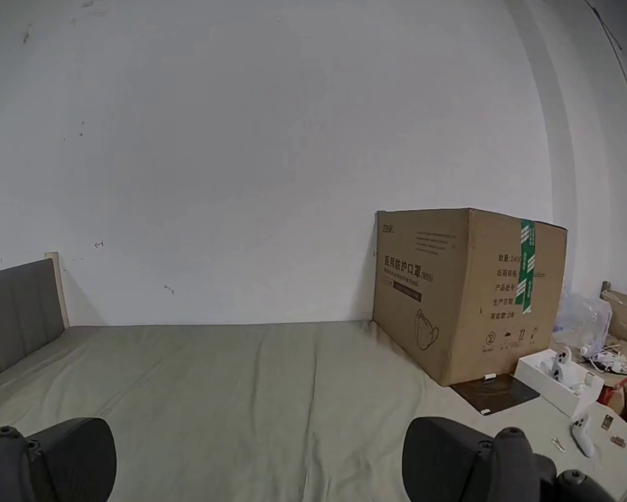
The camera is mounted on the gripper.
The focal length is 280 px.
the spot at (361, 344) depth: 98 cm
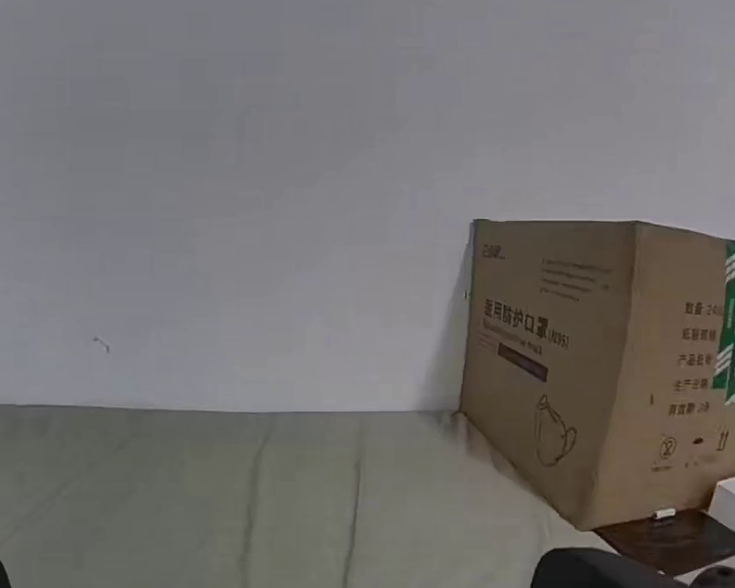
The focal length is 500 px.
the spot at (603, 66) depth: 124 cm
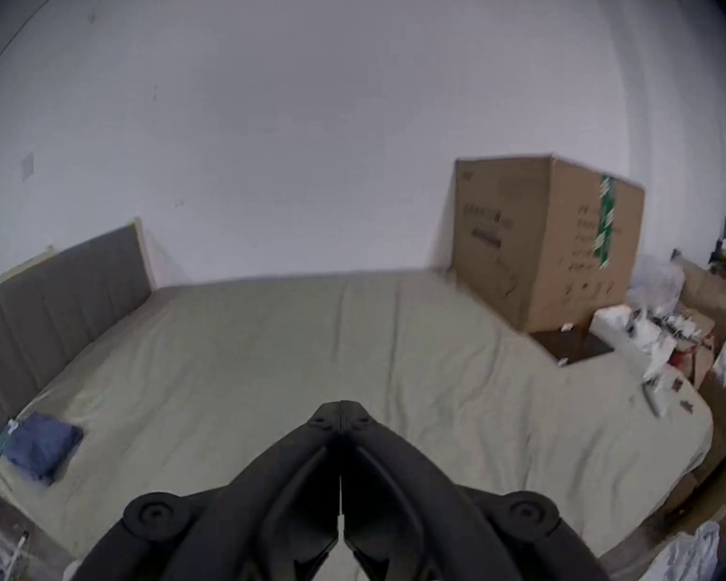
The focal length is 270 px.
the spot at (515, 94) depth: 89 cm
